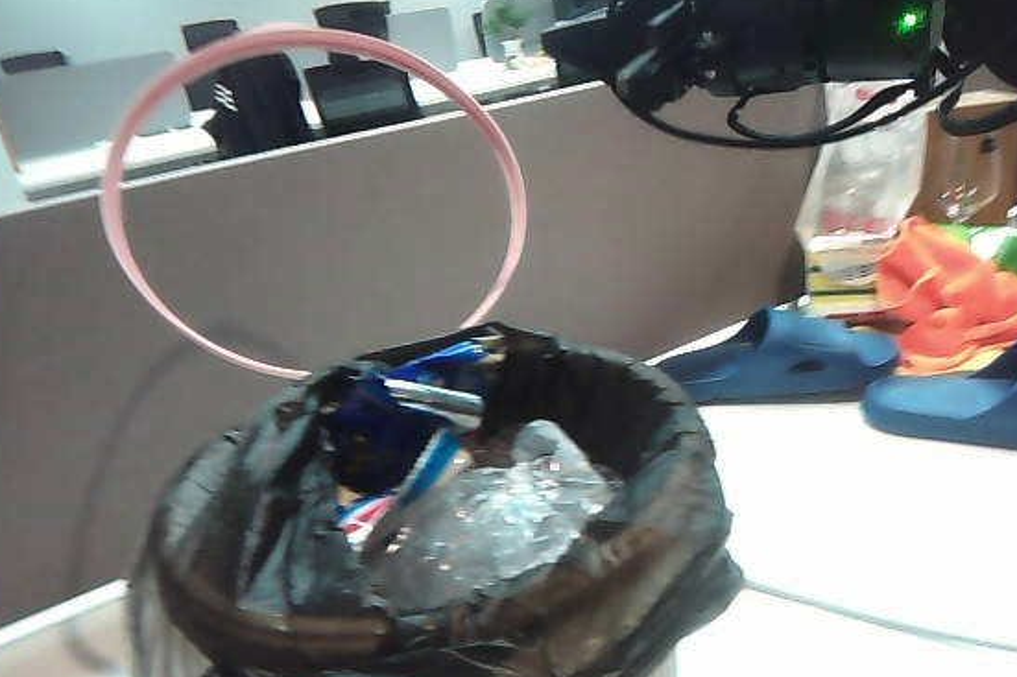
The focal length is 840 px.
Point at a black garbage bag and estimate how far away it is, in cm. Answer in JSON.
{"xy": [508, 666], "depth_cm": 27.1}
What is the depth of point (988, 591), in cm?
63.2
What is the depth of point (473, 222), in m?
0.82
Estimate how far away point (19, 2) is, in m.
4.45
